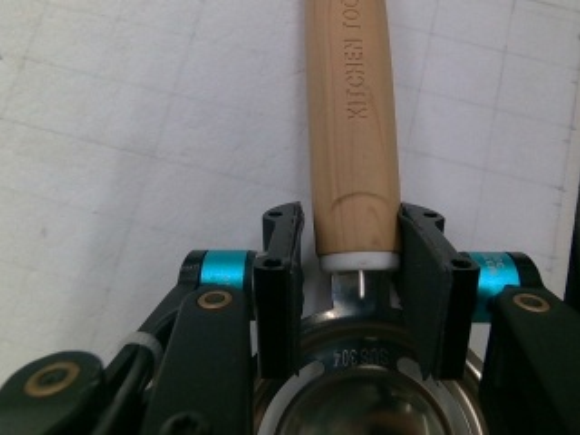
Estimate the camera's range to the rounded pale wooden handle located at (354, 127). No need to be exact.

The distance from the camera to the rounded pale wooden handle located at (354, 127) is 9 centimeters.

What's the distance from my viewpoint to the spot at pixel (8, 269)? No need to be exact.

The camera depth at the spot at pixel (8, 269) is 11 centimeters.

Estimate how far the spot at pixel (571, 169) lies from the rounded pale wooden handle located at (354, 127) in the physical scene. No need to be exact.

Going straight from the rounded pale wooden handle located at (354, 127) to the spot at pixel (571, 169) covers 7 centimeters.

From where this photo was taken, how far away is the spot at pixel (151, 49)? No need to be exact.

The spot at pixel (151, 49) appears at a camera distance of 12 centimeters.

